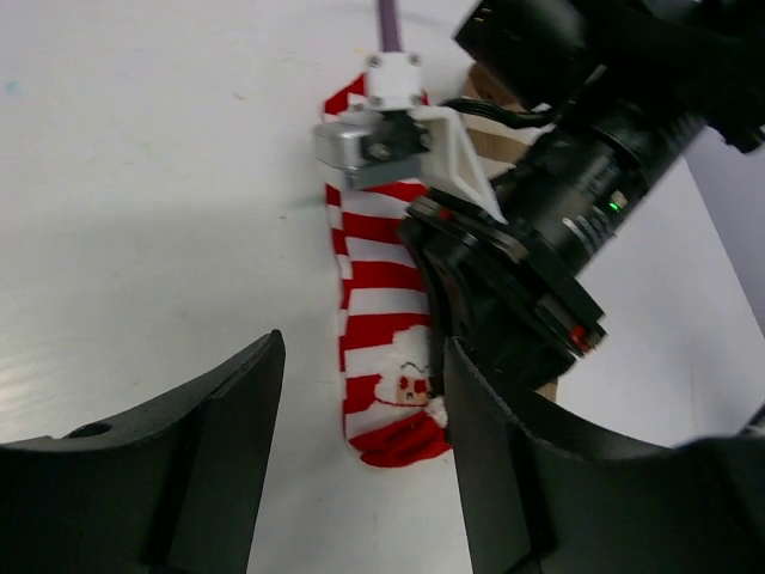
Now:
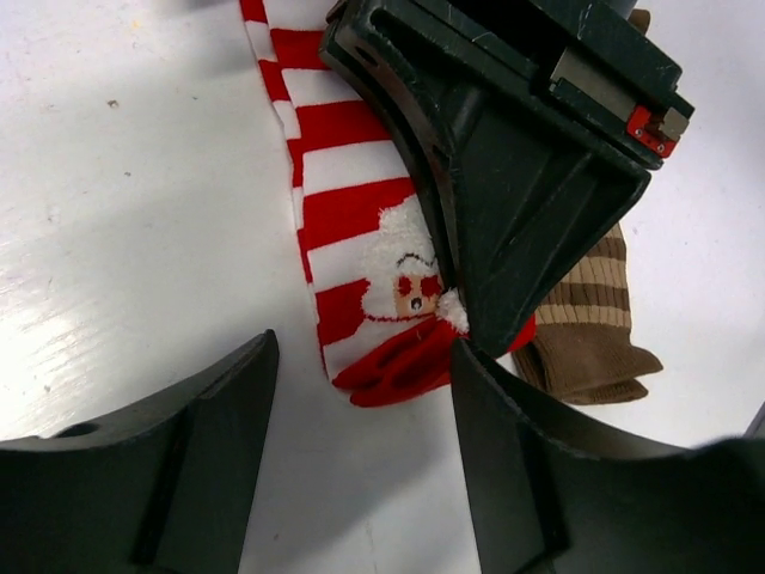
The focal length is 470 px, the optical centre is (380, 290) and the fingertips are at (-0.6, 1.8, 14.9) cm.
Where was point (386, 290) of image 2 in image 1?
[391, 384]
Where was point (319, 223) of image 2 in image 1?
[355, 333]
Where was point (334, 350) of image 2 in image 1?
[352, 418]
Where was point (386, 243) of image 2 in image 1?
[395, 353]
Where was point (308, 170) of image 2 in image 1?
[353, 300]
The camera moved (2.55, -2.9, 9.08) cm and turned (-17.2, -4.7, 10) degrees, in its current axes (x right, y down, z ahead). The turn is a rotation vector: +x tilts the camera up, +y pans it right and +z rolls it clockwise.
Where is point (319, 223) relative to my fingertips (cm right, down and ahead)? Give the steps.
Same point in image 1: (355, 333)
Lens distortion: small
Without the rotation = (355, 333) rotated by (17.2, 4.7, -10) degrees = (389, 191)
Parallax in x = 389 - 319 = 70 px
Pixels from centre = 389 - 380 = 9 px
Depth = (focal length * move right - pixels from centre * move ahead) / parallax = (470 * 2.55 - 9 * 9.08) / 70 = (1198.5 - 81.72) / 70 = 1116.78 / 70 = 16.0 cm
Right of the camera = (x - centre x) * depth / focal length = (319 - 380) * 16.0 / 470 = -2.1 cm
Down from the camera = (y - centre y) * depth / focal length = (223 - 290) * 16.0 / 470 = -2.3 cm
Offset = (right, down, depth) - fingertips = (-2.1, -2.3, 16.0) - (-0.6, 1.8, 14.9) = (-1.5, -4.1, 1.1) cm
If I closed now, would that point be between the fingertips? no
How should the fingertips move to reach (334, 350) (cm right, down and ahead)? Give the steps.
Same point in image 1: (352, 418)
Lens distortion: small
Without the rotation = (352, 418) rotated by (17.2, 4.7, -10) degrees = (401, 274)
Parallax in y = 274 - 350 = -76 px
Pixels from centre = 274 - 290 = -16 px
Depth = (focal length * move down - pixels from centre * move ahead) / parallax = (470 * (-2.9) - (-16) * 9.08) / (-76) = (-1363 - (-145.28)) / (-76) = -1217.72 / (-76) = 16.0 cm
Right of the camera = (x - centre x) * depth / focal length = (334 - 380) * 16.0 / 470 = -1.6 cm
Down from the camera = (y - centre y) * depth / focal length = (350 - 290) * 16.0 / 470 = 2.0 cm
Offset = (right, down, depth) - fingertips = (-1.6, 2.0, 16.0) - (-0.6, 1.8, 14.9) = (-1.0, 0.2, 1.1) cm
If I closed now, would that point be between the fingertips? maybe
